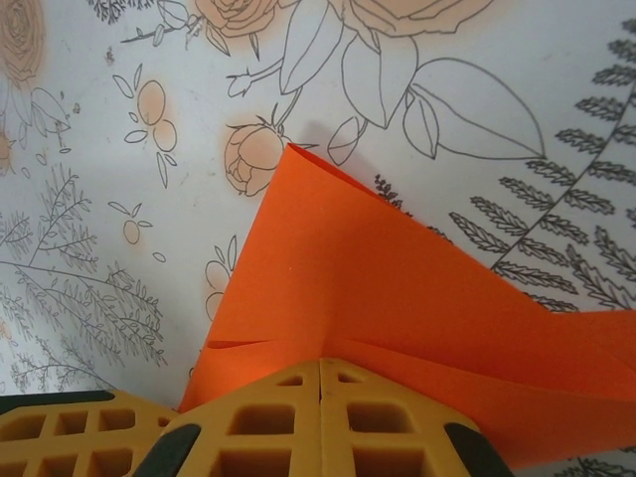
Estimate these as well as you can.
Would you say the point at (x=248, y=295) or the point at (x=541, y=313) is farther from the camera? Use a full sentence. Of the pair the point at (x=248, y=295) and the point at (x=541, y=313), the one farther out is the point at (x=248, y=295).
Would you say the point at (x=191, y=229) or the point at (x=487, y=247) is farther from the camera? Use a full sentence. Of the pair the point at (x=191, y=229) and the point at (x=487, y=247), the one farther out is the point at (x=191, y=229).
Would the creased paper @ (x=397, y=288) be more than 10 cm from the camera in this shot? no
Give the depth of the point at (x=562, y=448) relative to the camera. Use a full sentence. Seen from the camera, the point at (x=562, y=448) lies at a depth of 6.7 cm.
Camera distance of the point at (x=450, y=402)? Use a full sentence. Looking through the camera, the point at (x=450, y=402) is about 7.2 cm away.
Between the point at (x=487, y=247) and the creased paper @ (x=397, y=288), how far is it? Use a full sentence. Measured in 3D, the distance from the creased paper @ (x=397, y=288) to the point at (x=487, y=247) is 1.8 cm.
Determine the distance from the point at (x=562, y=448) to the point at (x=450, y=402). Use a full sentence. The straight-line distance between the point at (x=562, y=448) and the point at (x=450, y=402) is 2.0 cm.
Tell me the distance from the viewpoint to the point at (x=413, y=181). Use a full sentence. From the viewpoint of this photo, the point at (x=413, y=181) is 7.4 cm away.
